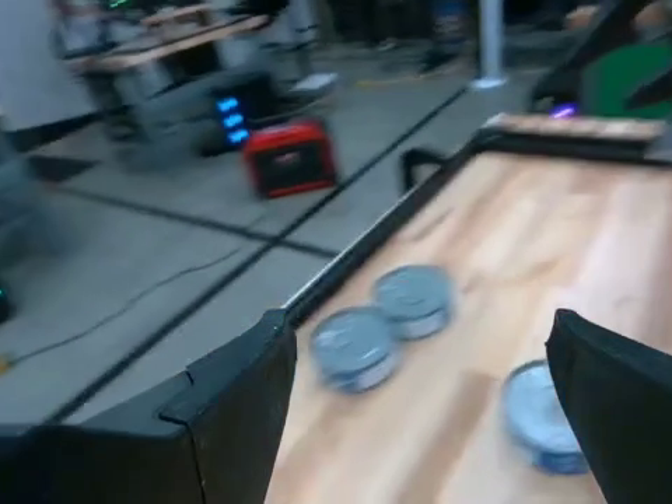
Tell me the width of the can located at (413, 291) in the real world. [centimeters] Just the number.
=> 7.7
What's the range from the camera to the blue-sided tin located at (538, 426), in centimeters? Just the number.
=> 34.7
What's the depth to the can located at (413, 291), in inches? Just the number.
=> 19.7
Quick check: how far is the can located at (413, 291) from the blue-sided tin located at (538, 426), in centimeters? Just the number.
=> 19.8
